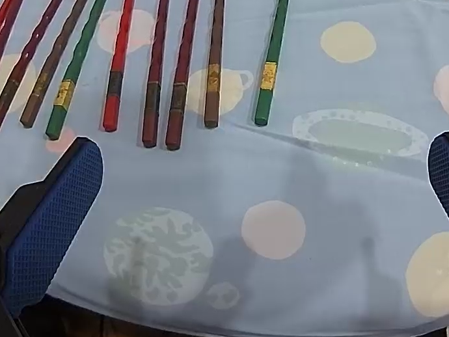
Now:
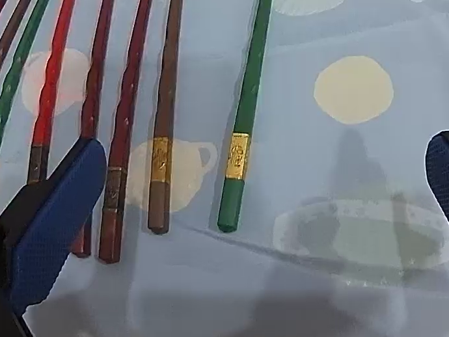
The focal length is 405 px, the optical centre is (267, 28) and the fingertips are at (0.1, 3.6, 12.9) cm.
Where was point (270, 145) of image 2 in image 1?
[290, 73]
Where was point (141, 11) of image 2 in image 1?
out of view
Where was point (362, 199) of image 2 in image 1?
[353, 109]
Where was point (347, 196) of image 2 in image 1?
[342, 107]
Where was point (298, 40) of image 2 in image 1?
[309, 10]
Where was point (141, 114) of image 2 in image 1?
[197, 52]
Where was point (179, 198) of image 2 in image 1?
[225, 105]
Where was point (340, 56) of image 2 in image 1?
[338, 21]
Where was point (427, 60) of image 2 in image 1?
[401, 28]
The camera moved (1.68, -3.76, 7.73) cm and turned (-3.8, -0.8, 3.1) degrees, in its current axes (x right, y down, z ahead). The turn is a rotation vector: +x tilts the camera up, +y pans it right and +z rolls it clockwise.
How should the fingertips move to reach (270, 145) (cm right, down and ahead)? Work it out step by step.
Same point in image 1: (290, 73)
Lens distortion: small
With the camera's turn undone = (290, 73) rotated by (3.8, 0.8, -3.1) degrees = (297, 45)
Shift in y = 45 − 145 = -100 px
Pixels from centre = 45 − 28 = 17 px
Depth = (focal length × move down − pixels from centre × move ahead) ÷ shift = (405 × (-3.76) − 17 × 7.73) ÷ (-100) = (-1522.8 − 131.41) ÷ (-100) = -1654.21 ÷ (-100) = 16.5 cm
Right of the camera = (x − centre x) × depth ÷ focal length = (270 − 267) × 16.5 ÷ 405 = 0.1 cm
Down from the camera = (y − centre y) × depth ÷ focal length = (145 − 28) × 16.5 ÷ 405 = 4.8 cm
From the fingertips = (right, down, depth) − fingertips = (0.1, 4.8, 16.5) − (0.1, 3.6, 12.9) = (0.0, 1.2, 3.6) cm
If I closed now, would that point be between the fingertips? no
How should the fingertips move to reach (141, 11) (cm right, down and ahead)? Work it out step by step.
Same point in image 1: out of view, so can't triangulate
Depth by eye ≈ 20.9 cm
Right of the camera ≈ -6.7 cm
Down from the camera ≈ -0.9 cm
From the fingertips = (right, down, depth) − fingertips = (-6.7, -0.9, 20.9) − (0.1, 3.6, 12.9) = (-6.8, -4.5, 8.0) cm
If I closed now, would that point be between the fingertips? no
